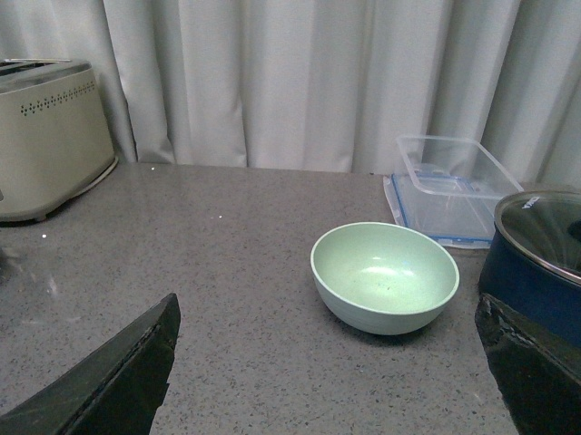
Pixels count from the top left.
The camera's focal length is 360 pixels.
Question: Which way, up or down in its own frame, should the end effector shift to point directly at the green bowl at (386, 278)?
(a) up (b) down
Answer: b

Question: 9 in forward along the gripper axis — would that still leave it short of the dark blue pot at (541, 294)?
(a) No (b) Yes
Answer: a

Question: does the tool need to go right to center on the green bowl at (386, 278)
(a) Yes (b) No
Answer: a

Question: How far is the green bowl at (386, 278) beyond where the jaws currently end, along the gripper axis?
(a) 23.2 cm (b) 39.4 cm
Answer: a

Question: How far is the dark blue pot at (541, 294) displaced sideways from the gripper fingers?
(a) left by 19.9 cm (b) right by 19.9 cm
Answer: b

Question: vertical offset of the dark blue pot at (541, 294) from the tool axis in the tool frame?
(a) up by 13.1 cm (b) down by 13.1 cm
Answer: b

